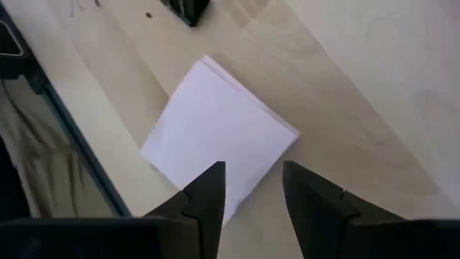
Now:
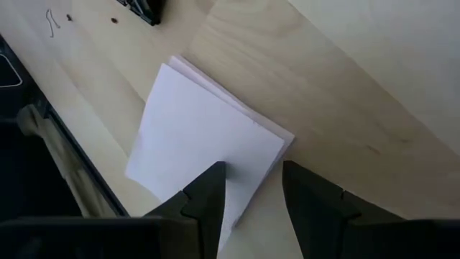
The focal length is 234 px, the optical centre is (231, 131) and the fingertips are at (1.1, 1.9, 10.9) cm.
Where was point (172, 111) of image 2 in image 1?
[197, 102]
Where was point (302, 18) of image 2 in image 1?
[319, 46]
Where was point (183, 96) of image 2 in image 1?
[211, 90]
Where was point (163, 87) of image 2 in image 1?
[193, 81]
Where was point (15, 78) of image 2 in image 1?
[15, 48]
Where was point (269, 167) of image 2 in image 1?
[275, 159]
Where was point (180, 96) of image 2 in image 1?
[208, 90]
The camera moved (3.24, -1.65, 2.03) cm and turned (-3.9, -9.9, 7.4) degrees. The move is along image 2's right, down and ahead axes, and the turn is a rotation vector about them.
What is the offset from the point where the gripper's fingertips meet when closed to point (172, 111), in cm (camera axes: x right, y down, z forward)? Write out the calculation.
In image 1: (197, 102)
Lens distortion: small
Without the rotation = (197, 102) rotated by (3.9, 9.9, -7.4) degrees = (233, 88)
Disparity in x = 233 - 172 = 61 px
Pixels from centre = 233 - 231 = 2 px
Depth = (focal length × move right - pixels from centre × move ahead) / disparity = (234 × 3.24 - 2 × 2.03) / 61 = (758.16 - 4.06) / 61 = 754.1 / 61 = 12.4 cm
Right of the camera = (x - centre x) × depth / focal length = (172 - 231) × 12.4 / 234 = -3.1 cm
Down from the camera = (y - centre y) × depth / focal length = (111 - 131) × 12.4 / 234 = -1.1 cm
From the fingertips = (right, down, depth) - fingertips = (-3.1, -1.1, 12.4) - (1.1, 1.9, 10.9) = (-4.2, -3.0, 1.5) cm
Between the fingers? no
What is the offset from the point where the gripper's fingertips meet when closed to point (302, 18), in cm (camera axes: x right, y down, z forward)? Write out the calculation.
In image 1: (319, 46)
Lens distortion: small
Without the rotation = (319, 46) rotated by (3.9, 9.9, -7.4) degrees = (358, 5)
Disparity in x = 358 - 302 = 56 px
Pixels from centre = 358 - 231 = 127 px
Depth = (focal length × move right - pixels from centre × move ahead) / disparity = (234 × 3.24 - 127 × 2.03) / 56 = (758.16 - 257.81) / 56 = 500.35 / 56 = 8.9 cm
Right of the camera = (x - centre x) × depth / focal length = (302 - 231) × 8.9 / 234 = 2.7 cm
Down from the camera = (y - centre y) × depth / focal length = (18 - 131) × 8.9 / 234 = -4.3 cm
From the fingertips = (right, down, depth) - fingertips = (2.7, -4.3, 8.9) - (1.1, 1.9, 10.9) = (1.6, -6.2, -2.0) cm
Between the fingers? no
